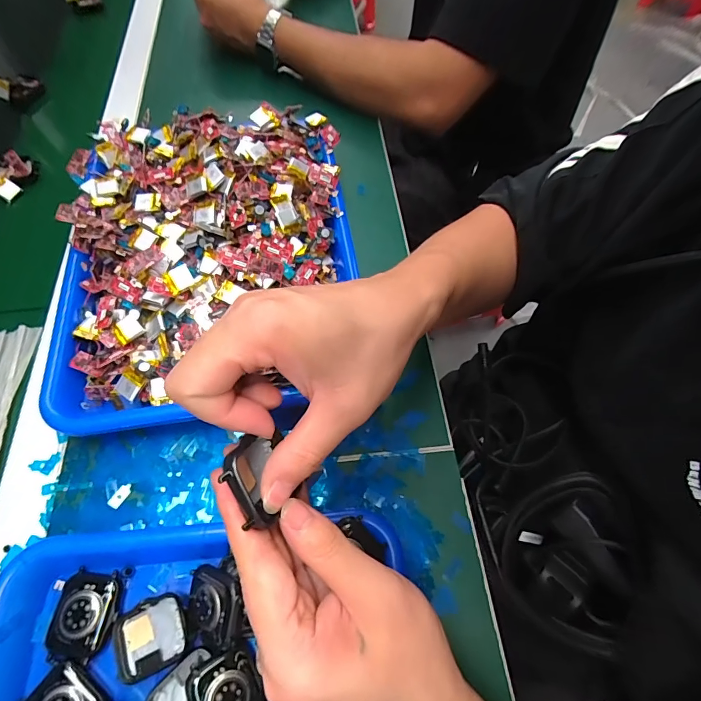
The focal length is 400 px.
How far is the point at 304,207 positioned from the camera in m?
0.364

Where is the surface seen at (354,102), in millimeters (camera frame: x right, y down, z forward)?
(5, -309, 494)

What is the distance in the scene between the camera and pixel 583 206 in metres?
0.272

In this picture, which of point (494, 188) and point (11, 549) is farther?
point (494, 188)

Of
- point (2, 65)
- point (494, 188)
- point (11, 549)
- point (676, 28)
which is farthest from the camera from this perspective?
point (676, 28)

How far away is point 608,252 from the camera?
26.8 cm

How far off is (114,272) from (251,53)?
1.277ft

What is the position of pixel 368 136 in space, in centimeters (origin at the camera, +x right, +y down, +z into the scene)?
(2.1, -25.9, 48.0)

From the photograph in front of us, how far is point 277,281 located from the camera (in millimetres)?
335

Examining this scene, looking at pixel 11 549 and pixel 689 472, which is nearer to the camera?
pixel 689 472

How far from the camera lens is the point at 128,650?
0.245 metres

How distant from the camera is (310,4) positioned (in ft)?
2.287

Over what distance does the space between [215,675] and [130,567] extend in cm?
8.9

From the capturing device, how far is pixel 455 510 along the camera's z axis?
0.297 meters

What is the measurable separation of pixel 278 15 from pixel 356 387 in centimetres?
52.7

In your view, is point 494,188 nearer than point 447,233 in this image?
No

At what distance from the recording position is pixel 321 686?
0.488 feet

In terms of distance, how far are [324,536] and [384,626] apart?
43mm

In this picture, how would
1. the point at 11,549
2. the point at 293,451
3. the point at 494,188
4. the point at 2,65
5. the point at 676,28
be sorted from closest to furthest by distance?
the point at 293,451 → the point at 11,549 → the point at 494,188 → the point at 2,65 → the point at 676,28

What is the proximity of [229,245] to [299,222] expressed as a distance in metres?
0.067

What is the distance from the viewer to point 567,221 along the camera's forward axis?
0.281 metres

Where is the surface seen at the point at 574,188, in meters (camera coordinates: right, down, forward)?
(0.157, -0.114, 0.277)

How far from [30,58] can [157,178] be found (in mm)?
1044
